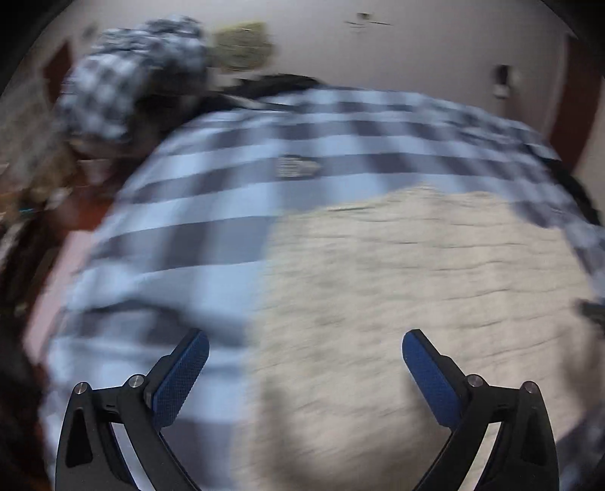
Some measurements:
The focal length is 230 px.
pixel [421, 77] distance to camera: 126 cm
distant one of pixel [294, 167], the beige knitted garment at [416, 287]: Pixel [294, 167]
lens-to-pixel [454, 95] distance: 131 cm
